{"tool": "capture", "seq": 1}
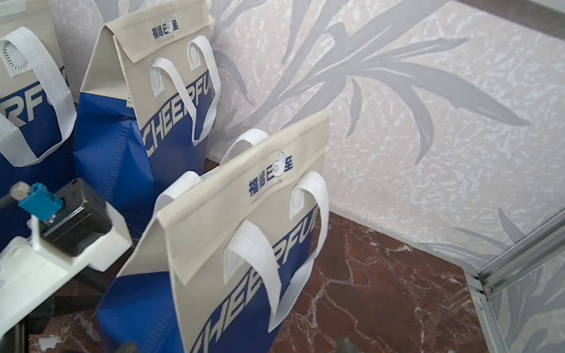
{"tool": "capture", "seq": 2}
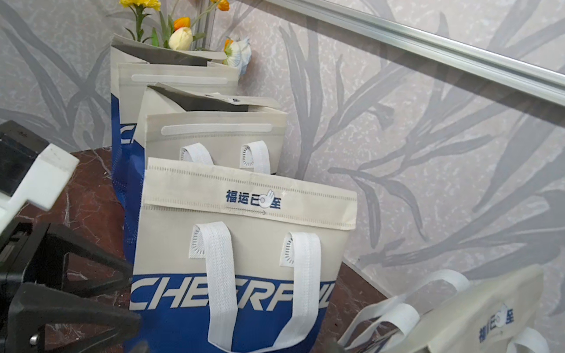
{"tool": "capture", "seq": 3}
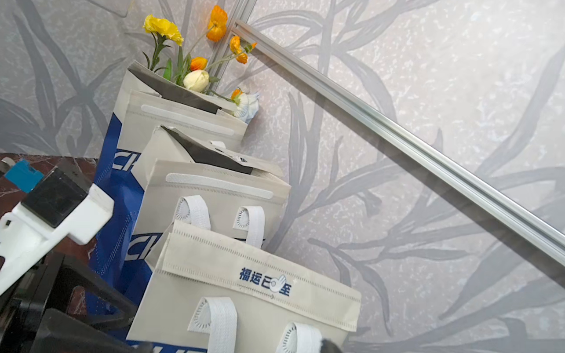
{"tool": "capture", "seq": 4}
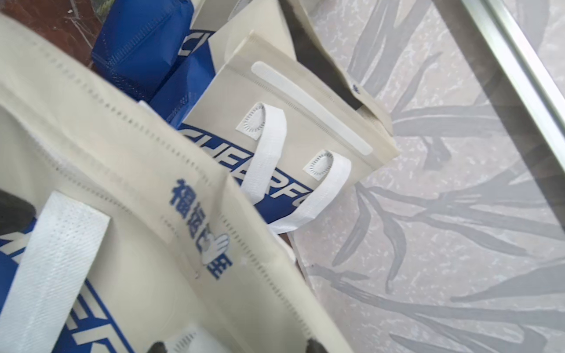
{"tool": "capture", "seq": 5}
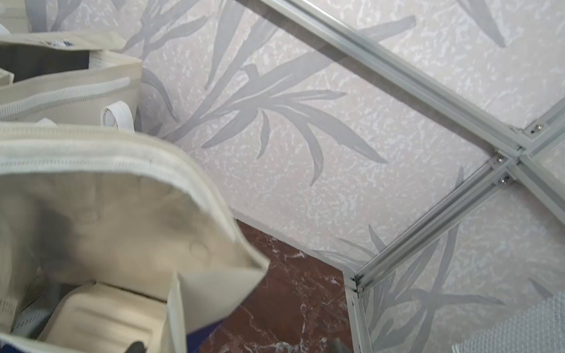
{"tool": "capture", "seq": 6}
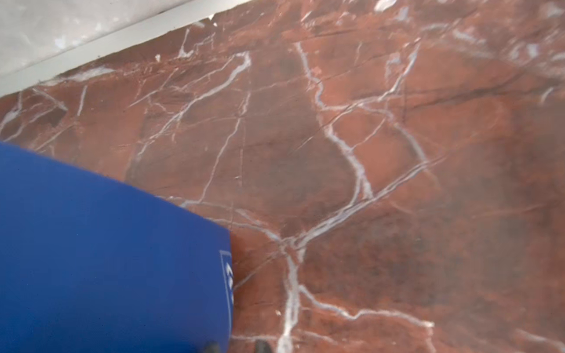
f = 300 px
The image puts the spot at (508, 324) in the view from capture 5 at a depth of 15.7 inches.
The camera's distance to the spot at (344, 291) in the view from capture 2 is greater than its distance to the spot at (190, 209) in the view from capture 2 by 14.0 inches.
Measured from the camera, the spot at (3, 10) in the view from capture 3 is 16.8 inches away.
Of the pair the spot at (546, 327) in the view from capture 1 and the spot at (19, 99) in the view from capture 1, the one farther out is the spot at (546, 327) in the view from capture 1.
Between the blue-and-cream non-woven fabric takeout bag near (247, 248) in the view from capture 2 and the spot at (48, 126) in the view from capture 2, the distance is 24.4 inches.
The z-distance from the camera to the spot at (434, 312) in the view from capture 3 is 21.1 inches.
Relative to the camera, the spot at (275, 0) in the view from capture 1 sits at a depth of 17.9 inches.
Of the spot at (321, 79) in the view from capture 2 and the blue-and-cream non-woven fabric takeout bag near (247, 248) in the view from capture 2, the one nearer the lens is the blue-and-cream non-woven fabric takeout bag near (247, 248) in the view from capture 2.
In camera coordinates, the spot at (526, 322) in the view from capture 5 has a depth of 15.5 inches.
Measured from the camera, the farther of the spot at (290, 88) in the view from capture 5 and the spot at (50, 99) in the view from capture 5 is the spot at (290, 88) in the view from capture 5.
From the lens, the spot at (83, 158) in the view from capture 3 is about 24.1 inches away.
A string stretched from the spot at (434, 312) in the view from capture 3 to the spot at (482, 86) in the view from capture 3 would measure 13.5 inches.
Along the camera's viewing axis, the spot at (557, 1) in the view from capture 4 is 15.9 inches out.
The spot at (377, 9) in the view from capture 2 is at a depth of 21.6 inches.
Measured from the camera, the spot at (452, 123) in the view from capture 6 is 6.5 inches away.
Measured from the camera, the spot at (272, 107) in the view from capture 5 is 22.0 inches away.
